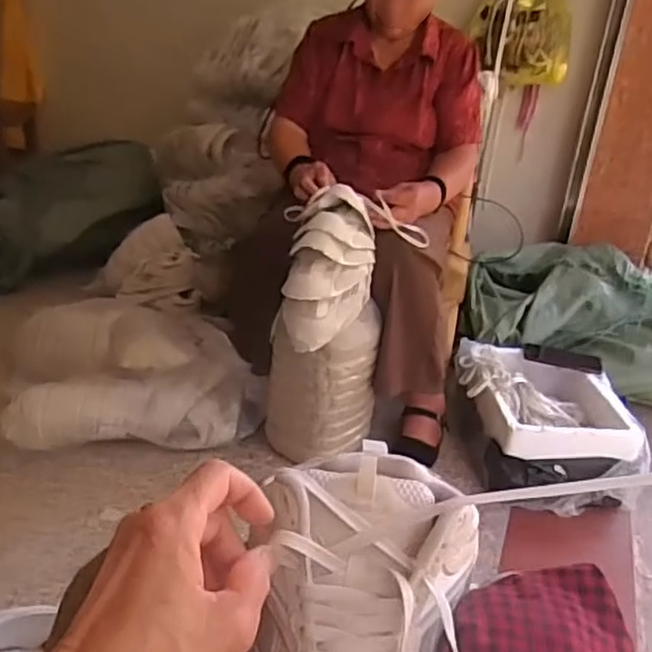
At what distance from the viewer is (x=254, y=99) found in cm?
184.0

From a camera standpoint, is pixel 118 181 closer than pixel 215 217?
No

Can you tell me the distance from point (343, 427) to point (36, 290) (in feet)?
3.543

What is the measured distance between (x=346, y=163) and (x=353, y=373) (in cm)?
46.7

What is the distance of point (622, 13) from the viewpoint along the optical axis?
166.9 cm

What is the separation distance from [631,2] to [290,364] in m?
1.324

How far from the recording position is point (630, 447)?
3.922ft

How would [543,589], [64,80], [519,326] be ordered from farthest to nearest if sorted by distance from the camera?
[64,80]
[519,326]
[543,589]

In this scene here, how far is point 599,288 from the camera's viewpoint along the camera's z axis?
62.18 inches

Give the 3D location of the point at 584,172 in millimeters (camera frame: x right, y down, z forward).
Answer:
(720, -427, 1855)

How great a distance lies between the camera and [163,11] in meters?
2.631

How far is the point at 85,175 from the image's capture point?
2059 mm

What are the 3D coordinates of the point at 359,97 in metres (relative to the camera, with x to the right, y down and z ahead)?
(0.069, -0.468, 1.369)

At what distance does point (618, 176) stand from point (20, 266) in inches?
65.27

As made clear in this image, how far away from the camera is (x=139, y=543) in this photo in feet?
0.994

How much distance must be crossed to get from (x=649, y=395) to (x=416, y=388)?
58.6cm

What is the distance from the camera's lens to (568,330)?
155.8 centimetres

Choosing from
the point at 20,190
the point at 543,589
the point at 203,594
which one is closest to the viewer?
the point at 203,594

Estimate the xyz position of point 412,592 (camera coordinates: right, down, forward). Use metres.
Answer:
(0.046, 0.142, 0.355)

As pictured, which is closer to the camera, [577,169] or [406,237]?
[406,237]

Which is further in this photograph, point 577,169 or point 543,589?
point 577,169

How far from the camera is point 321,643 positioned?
1.138 feet

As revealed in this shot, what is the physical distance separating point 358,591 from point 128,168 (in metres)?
1.940
